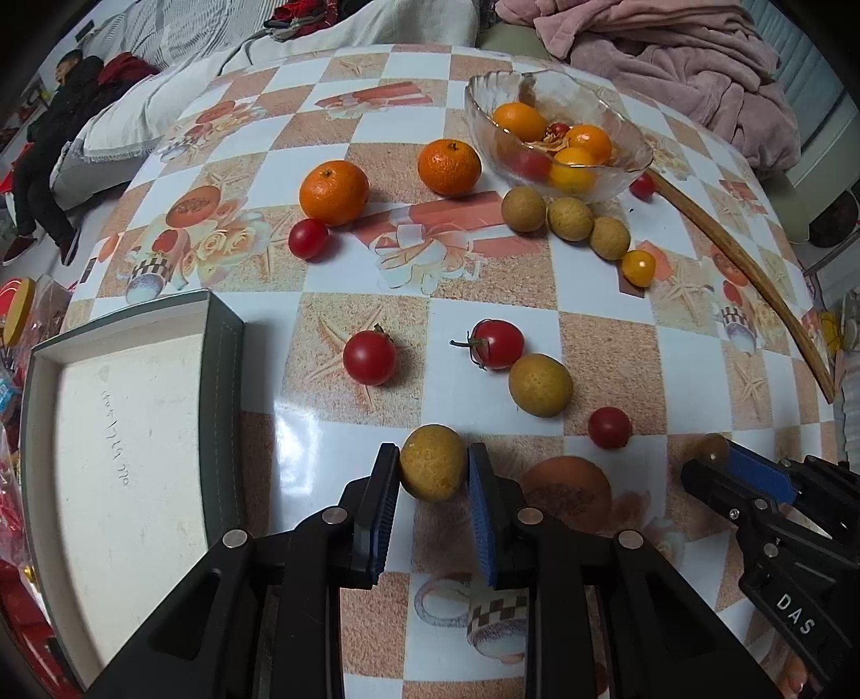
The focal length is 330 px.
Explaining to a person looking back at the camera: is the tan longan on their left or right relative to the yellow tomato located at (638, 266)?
right
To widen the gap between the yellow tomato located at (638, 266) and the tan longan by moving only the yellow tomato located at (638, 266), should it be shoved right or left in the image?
right
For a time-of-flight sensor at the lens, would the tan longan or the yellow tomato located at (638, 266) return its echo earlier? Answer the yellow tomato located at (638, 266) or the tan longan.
the tan longan
